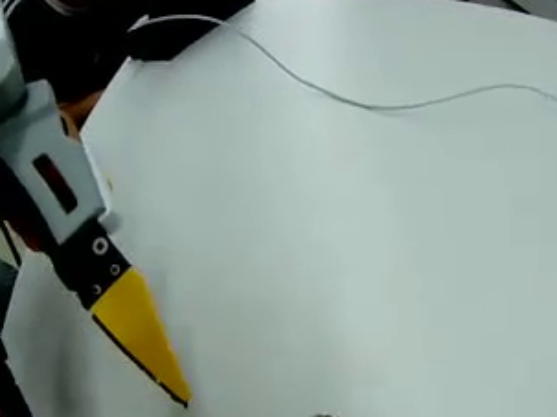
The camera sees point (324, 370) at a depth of 0.179 meters.
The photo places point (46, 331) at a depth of 0.210 meters.
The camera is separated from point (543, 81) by 0.370 meters.
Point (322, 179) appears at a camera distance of 0.270 meters.
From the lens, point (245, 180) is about 0.276 meters away.
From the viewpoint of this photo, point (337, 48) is 0.418 meters away.
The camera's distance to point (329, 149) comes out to 0.291 meters.
